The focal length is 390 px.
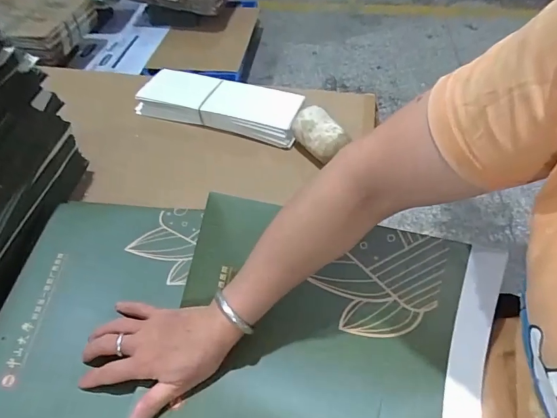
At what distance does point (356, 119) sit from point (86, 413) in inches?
22.92

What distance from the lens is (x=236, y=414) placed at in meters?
0.376

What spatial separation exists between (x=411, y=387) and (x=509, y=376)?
0.083 m

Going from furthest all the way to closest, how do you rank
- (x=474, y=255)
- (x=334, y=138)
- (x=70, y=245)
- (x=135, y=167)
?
(x=135, y=167), (x=334, y=138), (x=70, y=245), (x=474, y=255)

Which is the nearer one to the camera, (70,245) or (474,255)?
(474,255)

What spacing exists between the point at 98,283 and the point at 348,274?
300 millimetres

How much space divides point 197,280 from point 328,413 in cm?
19.8

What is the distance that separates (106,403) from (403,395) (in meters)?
0.293

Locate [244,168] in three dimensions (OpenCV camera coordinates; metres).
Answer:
(-0.056, -0.066, 0.637)

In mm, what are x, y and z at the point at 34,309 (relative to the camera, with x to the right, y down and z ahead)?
(-278, 114, 442)

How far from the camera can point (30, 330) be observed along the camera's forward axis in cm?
42.9

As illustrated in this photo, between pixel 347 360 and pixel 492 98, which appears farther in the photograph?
pixel 347 360

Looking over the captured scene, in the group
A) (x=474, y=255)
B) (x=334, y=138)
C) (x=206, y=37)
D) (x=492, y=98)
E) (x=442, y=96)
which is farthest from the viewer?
(x=206, y=37)

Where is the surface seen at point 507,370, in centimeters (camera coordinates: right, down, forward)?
(20.0, 14.1, 34.7)

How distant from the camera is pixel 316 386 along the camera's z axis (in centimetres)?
38.4

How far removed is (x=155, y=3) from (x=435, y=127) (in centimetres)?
197.6

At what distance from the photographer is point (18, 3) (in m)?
1.577

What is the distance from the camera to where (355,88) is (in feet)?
6.833

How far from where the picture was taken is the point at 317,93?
703 mm

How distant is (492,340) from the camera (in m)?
0.379

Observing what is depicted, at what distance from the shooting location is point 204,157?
0.648 m

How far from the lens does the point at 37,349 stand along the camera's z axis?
0.420 m

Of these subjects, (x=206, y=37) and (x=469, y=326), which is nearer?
(x=469, y=326)
